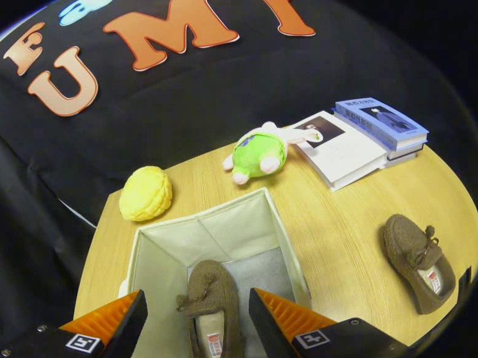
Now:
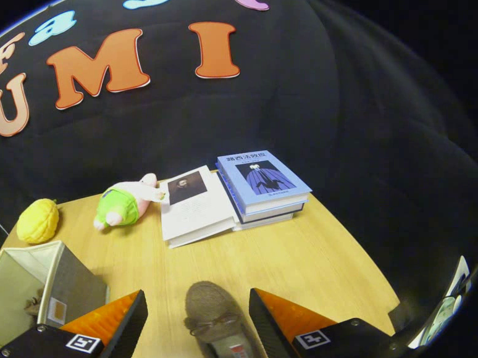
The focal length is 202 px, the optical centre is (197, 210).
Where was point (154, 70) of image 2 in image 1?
[237, 27]
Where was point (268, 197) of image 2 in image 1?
[407, 135]
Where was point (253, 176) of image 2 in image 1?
[382, 118]
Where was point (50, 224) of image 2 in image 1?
[167, 191]
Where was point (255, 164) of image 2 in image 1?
[374, 108]
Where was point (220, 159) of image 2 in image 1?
[339, 104]
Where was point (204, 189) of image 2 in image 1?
[340, 130]
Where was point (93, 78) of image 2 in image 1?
[173, 37]
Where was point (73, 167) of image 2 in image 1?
[167, 131]
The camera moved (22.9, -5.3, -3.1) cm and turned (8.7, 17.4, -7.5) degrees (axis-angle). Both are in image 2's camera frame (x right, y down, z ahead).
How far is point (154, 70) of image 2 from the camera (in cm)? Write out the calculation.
Match in image 1: (237, 27)
Lens distortion: too large to triangulate
Depth ≈ 51.3 cm
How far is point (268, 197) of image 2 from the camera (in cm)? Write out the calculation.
Match in image 1: (407, 135)
Lens distortion: too large to triangulate
Depth ≈ 40.4 cm
